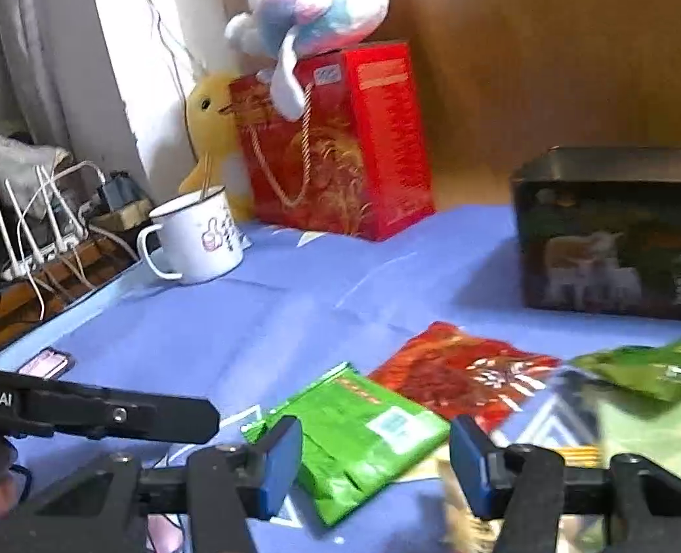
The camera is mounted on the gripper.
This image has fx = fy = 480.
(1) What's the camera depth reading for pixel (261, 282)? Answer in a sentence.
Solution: The camera's distance to pixel (261, 282) comes out to 440mm.
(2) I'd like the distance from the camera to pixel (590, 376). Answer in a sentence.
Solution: Pixel (590, 376) has a depth from the camera of 213mm.
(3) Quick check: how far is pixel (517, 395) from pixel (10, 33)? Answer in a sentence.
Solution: Measured in 3D, the distance from pixel (517, 395) to pixel (10, 33) is 1312mm.
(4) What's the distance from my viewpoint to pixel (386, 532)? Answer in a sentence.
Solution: From where the picture was taken, pixel (386, 532) is about 169mm away.
